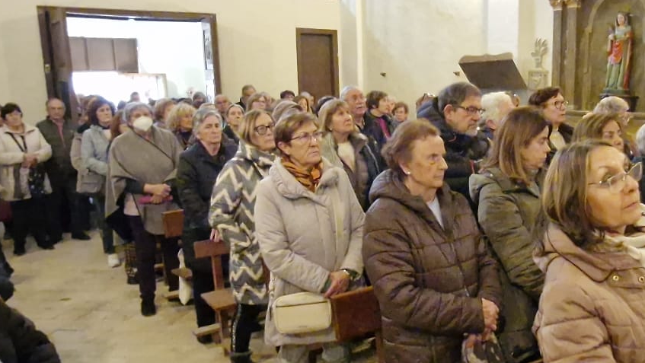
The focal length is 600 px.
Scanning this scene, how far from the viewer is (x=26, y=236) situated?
24.8 ft

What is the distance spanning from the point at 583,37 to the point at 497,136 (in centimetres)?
621

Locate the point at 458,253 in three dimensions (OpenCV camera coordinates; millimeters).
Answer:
(537, 279, 2281)

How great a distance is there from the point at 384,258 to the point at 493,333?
524 millimetres

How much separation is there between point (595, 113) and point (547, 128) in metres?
0.86

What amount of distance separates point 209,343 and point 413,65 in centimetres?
739

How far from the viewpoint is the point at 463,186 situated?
10.9ft

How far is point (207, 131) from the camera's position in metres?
4.45

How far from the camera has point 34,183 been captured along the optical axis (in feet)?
24.6

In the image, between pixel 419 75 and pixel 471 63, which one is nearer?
pixel 471 63

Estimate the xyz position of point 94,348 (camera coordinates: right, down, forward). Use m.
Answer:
(-1.56, 1.18, 4.61)

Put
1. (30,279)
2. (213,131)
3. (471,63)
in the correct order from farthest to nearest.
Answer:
1. (471,63)
2. (30,279)
3. (213,131)

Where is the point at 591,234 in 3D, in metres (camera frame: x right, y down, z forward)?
(0.72, 0.14, 1.52)

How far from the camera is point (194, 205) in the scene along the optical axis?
4.35 metres

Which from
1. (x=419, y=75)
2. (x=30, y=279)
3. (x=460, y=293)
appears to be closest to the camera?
(x=460, y=293)

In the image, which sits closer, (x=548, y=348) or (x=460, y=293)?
(x=548, y=348)

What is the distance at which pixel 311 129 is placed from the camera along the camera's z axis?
9.53 ft

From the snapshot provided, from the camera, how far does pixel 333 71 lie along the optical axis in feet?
39.4

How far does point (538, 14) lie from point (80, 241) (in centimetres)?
675

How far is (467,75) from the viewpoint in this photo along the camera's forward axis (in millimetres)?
9152

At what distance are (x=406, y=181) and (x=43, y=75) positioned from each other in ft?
28.9

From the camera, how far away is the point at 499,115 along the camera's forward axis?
4.46m

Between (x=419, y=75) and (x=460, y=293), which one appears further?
(x=419, y=75)
